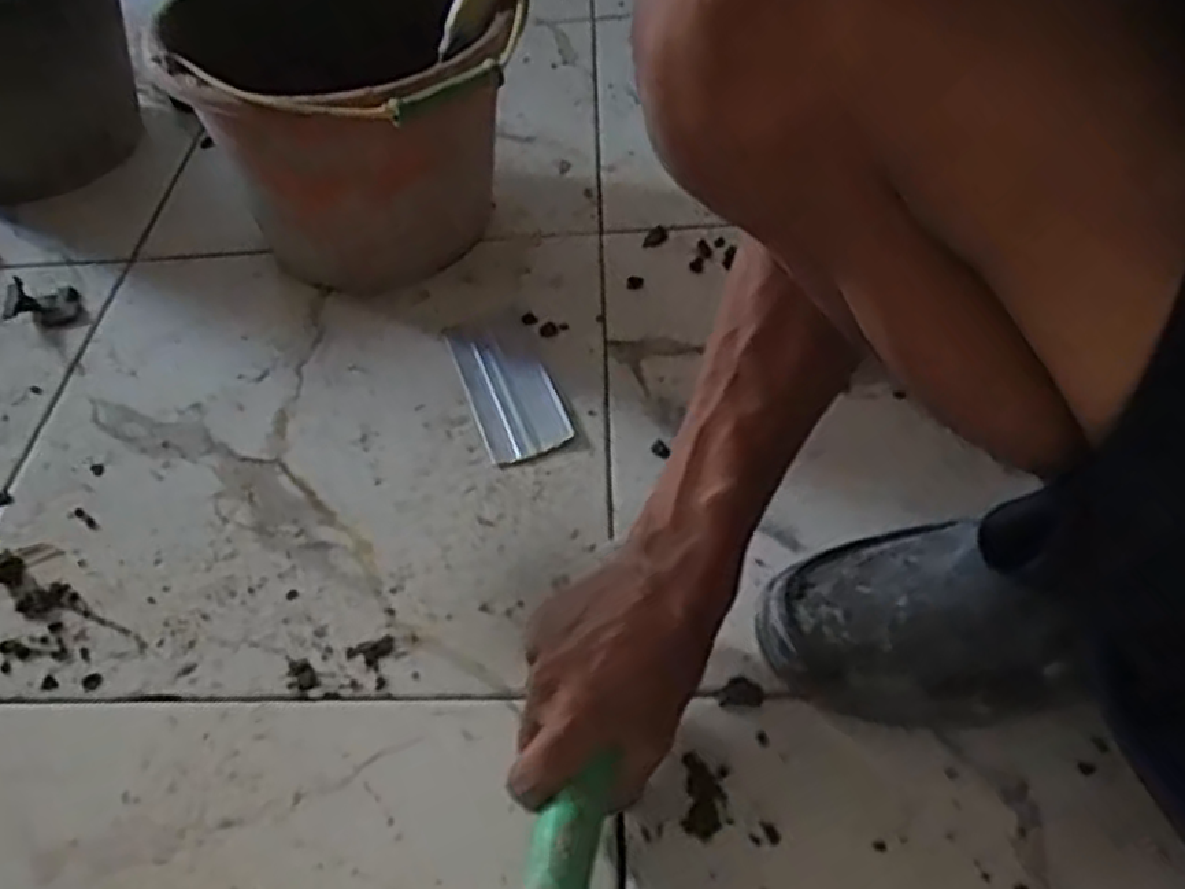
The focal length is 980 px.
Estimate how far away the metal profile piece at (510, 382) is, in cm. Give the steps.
Edge pixels: (481, 320), (537, 459)
Actual span ~ 10.3 cm
Apparent span = sqrt((537 - 481)**2 + (459 - 320)**2) = 150 px
Depth = focal length * actual span / apparent span = 980 * 10.3 / 150 = 67.3 cm
